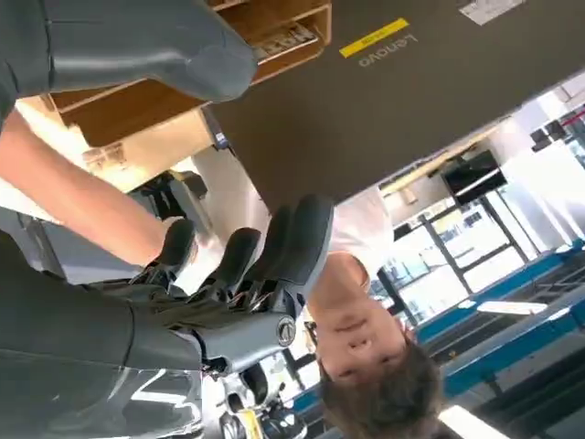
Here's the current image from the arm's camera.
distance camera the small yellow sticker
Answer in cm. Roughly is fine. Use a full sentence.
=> The z-distance from the camera to the small yellow sticker is 41 cm.
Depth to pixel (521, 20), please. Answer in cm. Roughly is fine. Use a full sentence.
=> Pixel (521, 20) has a depth from the camera of 39 cm.
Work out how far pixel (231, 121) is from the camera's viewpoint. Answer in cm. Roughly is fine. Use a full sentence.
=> In this image, the depth of pixel (231, 121) is roughly 37 cm.
